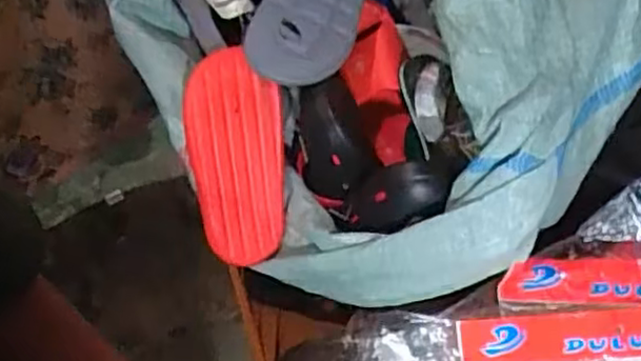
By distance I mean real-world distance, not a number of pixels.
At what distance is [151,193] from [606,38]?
134.8 cm

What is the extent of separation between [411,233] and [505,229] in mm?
79

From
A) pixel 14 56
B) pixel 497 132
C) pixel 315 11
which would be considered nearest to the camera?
pixel 497 132

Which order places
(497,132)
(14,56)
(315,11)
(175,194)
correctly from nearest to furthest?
(497,132) < (315,11) < (14,56) < (175,194)

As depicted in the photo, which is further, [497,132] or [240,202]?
[240,202]

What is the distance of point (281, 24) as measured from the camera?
25.23 inches

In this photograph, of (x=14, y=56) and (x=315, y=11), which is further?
(x=14, y=56)

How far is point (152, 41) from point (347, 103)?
21.3 centimetres

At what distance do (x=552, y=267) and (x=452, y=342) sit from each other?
0.114m

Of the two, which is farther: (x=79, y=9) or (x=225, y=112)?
(x=79, y=9)

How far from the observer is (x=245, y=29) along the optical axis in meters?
0.666

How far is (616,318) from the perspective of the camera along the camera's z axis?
2.027 feet

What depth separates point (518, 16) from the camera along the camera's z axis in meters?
0.547

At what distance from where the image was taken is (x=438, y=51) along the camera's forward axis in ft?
2.536

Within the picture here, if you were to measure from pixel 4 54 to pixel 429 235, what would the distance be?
1023mm

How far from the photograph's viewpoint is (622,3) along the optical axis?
64.1cm

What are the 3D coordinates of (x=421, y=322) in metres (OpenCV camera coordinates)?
(0.095, 0.133, 0.665)

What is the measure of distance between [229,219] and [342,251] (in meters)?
0.118

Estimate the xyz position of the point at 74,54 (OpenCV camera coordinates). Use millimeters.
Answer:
(-525, -269, 1516)

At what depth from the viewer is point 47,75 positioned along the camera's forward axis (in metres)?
1.543

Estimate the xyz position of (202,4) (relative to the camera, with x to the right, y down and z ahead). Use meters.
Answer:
(-0.116, -0.173, 0.703)

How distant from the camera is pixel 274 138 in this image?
663mm

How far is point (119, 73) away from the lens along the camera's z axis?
5.070 ft
